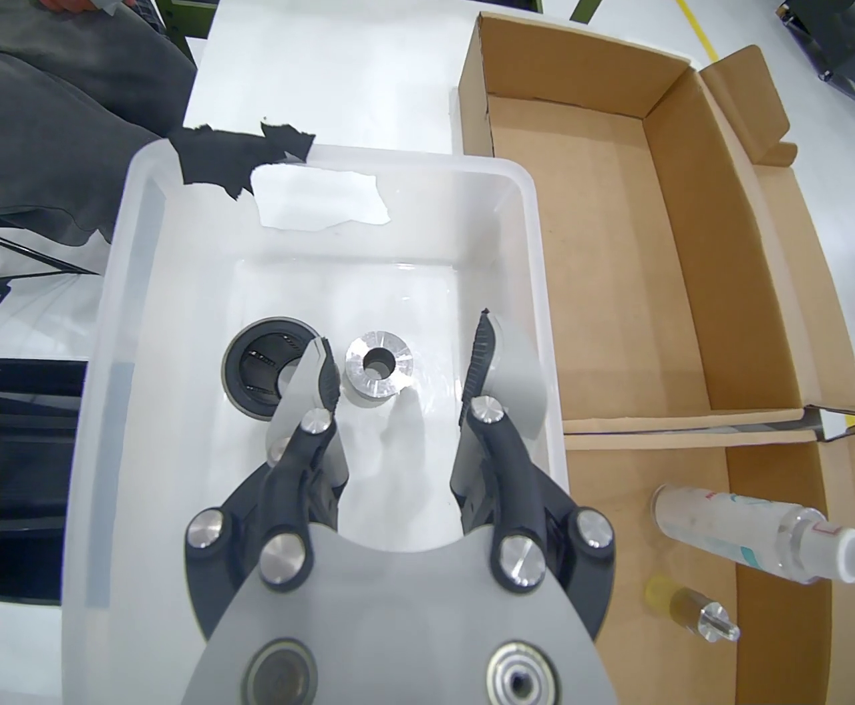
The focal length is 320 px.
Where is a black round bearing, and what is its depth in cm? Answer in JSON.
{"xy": [263, 368], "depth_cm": 17.9}
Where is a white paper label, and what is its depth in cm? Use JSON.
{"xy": [319, 199], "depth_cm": 18.2}
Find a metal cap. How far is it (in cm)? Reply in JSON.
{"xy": [694, 611], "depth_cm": 17.7}
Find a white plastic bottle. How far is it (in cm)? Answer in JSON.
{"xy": [736, 530], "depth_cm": 16.6}
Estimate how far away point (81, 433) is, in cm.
11.2
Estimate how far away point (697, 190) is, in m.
0.267
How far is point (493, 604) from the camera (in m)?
0.051
